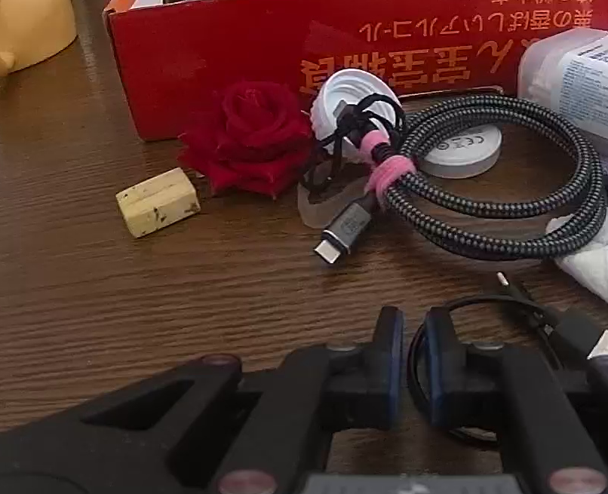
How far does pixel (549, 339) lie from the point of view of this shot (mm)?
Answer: Roughly 151 millimeters from the viewpoint.
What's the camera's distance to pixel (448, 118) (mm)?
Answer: Somewhere near 222 millimeters.
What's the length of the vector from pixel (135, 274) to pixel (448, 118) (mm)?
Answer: About 140 millimeters.
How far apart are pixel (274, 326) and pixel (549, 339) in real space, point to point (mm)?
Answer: Around 86 millimeters.
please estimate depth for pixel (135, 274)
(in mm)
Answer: Pixel (135, 274) sits about 210 millimeters away.
